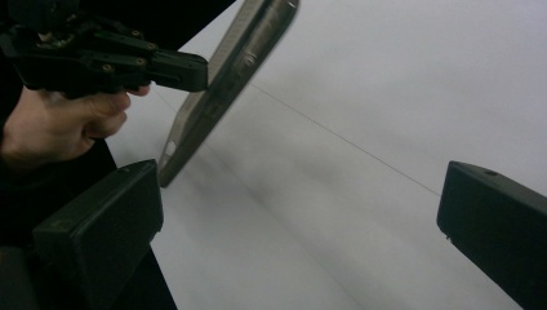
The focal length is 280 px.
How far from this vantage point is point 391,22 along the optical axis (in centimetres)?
31.1

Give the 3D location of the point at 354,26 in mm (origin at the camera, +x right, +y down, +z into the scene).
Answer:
(97, -153, 333)

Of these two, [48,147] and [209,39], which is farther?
[209,39]

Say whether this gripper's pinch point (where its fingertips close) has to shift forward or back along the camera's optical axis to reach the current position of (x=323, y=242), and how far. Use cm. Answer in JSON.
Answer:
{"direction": "forward", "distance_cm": 9.7}

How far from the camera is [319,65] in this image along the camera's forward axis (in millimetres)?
321

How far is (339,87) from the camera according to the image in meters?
0.289

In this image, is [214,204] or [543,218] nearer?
[543,218]

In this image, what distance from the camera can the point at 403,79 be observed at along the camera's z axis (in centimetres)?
26.1

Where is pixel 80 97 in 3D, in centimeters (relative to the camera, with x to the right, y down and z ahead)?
(-15.0, -4.4, 21.8)

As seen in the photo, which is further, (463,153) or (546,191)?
(463,153)

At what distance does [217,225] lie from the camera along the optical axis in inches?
10.13

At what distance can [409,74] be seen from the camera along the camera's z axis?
0.262 metres

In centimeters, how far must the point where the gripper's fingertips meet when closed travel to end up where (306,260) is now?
12.0

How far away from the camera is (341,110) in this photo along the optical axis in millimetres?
272

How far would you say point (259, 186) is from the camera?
26.1 cm

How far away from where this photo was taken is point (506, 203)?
69 mm

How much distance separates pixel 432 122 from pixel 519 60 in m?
0.085

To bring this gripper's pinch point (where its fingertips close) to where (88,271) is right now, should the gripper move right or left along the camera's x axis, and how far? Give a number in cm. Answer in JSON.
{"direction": "left", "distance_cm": 4.6}

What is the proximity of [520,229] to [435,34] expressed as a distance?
0.271 metres

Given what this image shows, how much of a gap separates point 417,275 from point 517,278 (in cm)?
11.8

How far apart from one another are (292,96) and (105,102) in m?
0.181

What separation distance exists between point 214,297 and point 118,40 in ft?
0.697

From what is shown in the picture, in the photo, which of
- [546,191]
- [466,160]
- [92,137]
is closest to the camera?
[546,191]

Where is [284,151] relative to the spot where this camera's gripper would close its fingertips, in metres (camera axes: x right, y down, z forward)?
(0.002, -0.009, 0.160)

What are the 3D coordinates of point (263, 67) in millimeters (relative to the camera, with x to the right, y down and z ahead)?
(-12, -112, 364)

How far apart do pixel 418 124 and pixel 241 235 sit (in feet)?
0.572

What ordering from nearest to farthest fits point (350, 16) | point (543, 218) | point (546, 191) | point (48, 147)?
1. point (543, 218)
2. point (546, 191)
3. point (48, 147)
4. point (350, 16)
